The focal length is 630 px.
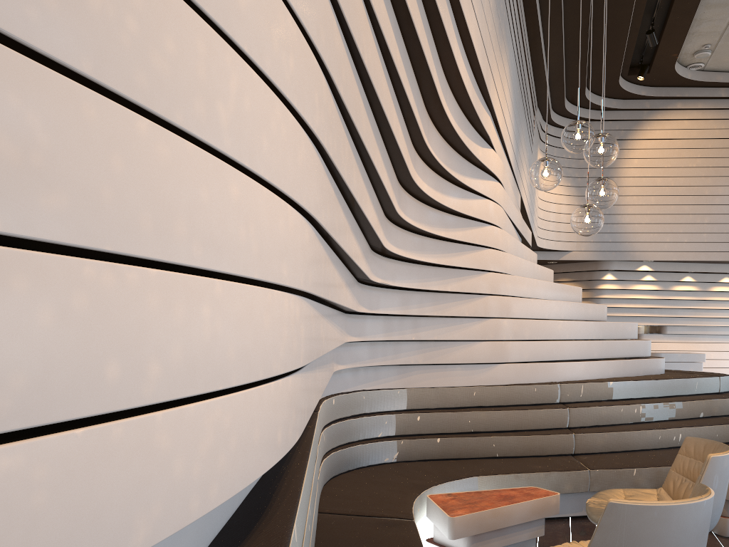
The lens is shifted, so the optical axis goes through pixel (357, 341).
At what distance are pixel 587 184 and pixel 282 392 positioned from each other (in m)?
2.59

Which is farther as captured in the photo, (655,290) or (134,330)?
(655,290)

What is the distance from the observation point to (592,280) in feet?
42.0

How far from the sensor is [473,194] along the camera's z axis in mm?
4552

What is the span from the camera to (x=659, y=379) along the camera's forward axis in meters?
5.81

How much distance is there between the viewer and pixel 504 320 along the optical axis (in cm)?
502

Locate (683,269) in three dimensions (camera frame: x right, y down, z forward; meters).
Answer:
(6.54, -1.44, 12.59)

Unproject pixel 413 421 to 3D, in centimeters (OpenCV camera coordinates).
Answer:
(42, 59, 463)

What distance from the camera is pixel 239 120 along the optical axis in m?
1.00

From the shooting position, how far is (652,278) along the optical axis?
41.8 ft

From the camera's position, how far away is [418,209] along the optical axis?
395 cm

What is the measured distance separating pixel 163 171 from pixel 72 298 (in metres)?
0.23

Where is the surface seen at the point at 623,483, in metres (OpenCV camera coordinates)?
(1.91, 1.02, 4.51)

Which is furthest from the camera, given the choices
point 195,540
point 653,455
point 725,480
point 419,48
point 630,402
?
point 630,402

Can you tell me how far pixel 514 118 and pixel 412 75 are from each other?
357 cm

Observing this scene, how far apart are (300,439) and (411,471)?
6.46 ft

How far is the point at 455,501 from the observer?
361cm

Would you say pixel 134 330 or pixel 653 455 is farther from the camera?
pixel 653 455

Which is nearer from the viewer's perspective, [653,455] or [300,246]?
[300,246]

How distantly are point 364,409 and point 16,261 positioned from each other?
3.89 m

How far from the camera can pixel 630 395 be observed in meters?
5.59

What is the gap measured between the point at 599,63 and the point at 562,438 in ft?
26.6

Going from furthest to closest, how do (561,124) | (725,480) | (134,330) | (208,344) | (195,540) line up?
(561,124), (725,480), (195,540), (208,344), (134,330)
